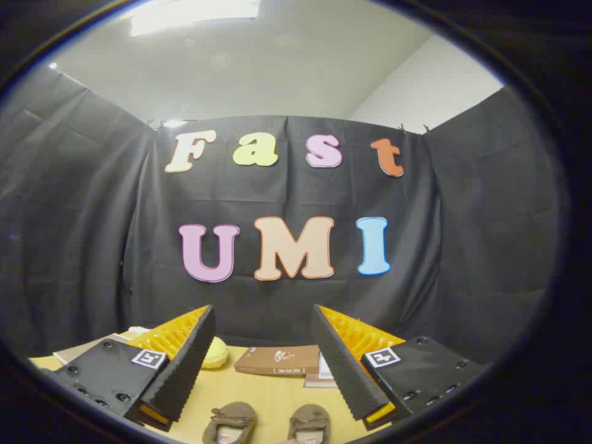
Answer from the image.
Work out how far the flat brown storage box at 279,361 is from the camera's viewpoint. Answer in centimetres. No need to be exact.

Roughly 48 cm.

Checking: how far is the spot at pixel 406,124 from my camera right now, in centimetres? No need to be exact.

114 cm or so.

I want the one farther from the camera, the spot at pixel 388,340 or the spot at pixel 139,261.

That would be the spot at pixel 139,261.

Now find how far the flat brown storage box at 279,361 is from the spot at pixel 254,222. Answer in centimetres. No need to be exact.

The distance is about 67 cm.

